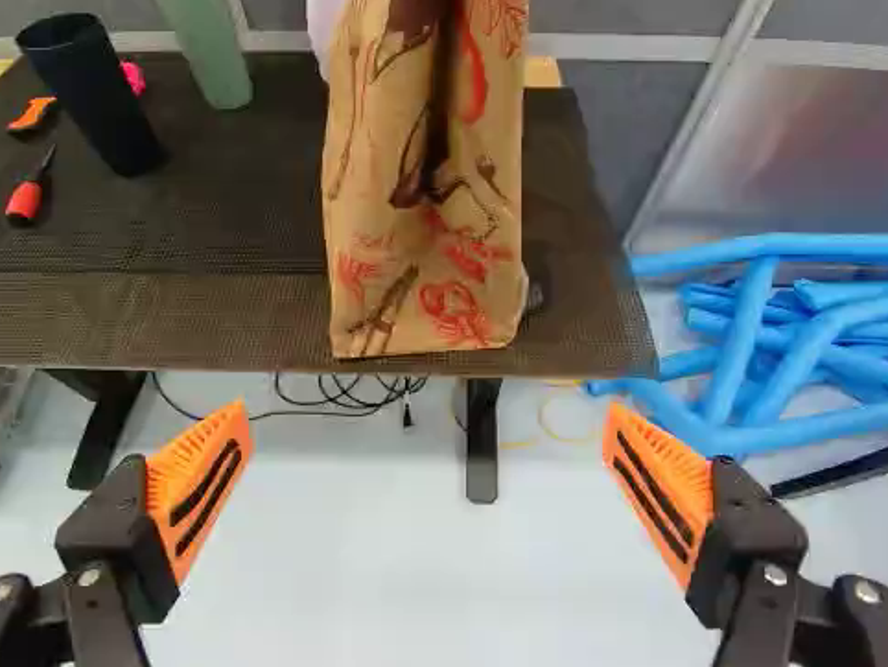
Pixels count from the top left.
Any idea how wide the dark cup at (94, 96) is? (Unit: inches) roughly 3.1 in
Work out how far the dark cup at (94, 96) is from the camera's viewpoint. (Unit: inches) roughly 19.3 in
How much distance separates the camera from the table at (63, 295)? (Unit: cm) roughly 47.0 cm
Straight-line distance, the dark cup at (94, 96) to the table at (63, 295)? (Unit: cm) roughly 23.0 cm
